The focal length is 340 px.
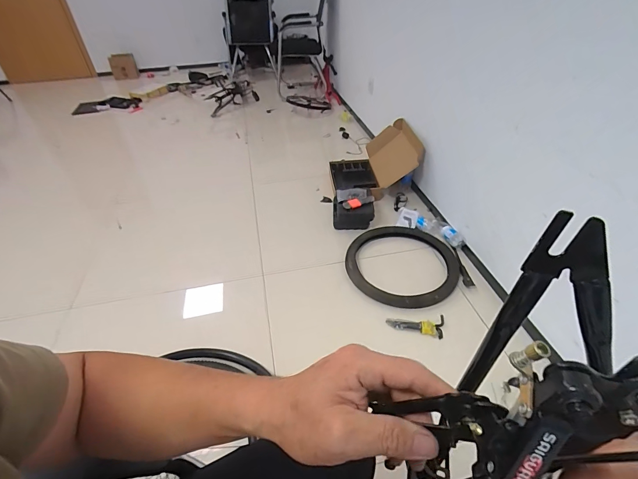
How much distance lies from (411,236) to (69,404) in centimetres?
145.9

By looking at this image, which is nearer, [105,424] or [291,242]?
[105,424]

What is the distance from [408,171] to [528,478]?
5.411 ft

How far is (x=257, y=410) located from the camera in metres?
0.26

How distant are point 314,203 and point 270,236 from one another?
0.42m

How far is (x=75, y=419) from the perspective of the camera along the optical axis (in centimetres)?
31.9

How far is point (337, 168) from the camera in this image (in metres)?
2.07

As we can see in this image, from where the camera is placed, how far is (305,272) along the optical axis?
4.949 feet

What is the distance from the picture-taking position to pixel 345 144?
2.52 m

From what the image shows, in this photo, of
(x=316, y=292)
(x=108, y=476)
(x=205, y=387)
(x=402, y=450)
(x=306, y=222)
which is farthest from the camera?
(x=306, y=222)

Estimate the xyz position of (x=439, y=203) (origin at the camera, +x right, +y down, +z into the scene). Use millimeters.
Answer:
(605, -182, 1680)

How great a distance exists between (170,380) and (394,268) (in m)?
1.25

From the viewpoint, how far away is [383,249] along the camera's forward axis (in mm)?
1576

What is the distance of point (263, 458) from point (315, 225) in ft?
5.28

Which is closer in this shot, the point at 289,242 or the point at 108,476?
the point at 108,476

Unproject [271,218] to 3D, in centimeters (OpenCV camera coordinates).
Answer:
(-31.0, -13.9, 219.4)

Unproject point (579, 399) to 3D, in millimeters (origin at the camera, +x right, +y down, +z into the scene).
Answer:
(116, 71, 149)

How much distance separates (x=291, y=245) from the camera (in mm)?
2142

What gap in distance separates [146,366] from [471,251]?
1.40 metres

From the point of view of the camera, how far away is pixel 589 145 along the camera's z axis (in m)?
0.92

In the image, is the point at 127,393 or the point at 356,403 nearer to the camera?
the point at 356,403

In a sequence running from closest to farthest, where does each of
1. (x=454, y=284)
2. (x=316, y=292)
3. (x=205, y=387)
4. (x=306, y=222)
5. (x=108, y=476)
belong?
(x=205, y=387) → (x=108, y=476) → (x=454, y=284) → (x=316, y=292) → (x=306, y=222)

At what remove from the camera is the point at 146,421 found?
30.5cm
